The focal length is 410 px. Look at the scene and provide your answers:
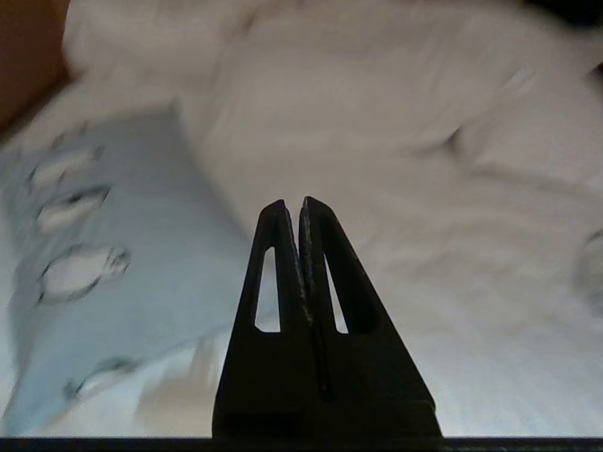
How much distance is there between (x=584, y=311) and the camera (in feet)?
2.300

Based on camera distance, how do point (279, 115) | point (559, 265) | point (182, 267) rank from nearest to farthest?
point (182, 267), point (559, 265), point (279, 115)

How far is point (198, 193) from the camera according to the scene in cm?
59.9

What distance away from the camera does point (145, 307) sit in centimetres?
47.8

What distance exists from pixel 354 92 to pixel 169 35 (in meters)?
0.526

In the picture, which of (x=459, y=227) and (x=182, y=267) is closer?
(x=182, y=267)

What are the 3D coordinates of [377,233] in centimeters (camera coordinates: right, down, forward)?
(14.3, 1.4, 78.8)

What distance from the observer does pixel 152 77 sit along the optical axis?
3.831ft

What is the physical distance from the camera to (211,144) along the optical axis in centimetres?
95.3

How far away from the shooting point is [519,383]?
591mm

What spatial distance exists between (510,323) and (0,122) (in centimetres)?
217.4

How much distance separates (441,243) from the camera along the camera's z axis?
78.8 centimetres

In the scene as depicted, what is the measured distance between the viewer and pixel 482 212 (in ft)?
2.866

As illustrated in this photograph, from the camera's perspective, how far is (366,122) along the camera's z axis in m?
1.004

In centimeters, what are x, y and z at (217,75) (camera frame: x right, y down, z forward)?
(-24.5, -43.5, 116.0)

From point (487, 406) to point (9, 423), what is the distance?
0.592m

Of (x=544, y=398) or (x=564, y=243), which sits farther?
(x=564, y=243)

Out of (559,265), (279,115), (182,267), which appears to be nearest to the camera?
(182,267)

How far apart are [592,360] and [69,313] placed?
72.3 centimetres

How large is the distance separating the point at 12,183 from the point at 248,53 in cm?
64.2

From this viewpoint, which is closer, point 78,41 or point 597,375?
point 597,375

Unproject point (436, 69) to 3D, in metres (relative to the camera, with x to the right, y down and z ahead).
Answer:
(0.324, -0.379, 1.016)

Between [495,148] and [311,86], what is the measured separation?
0.432m
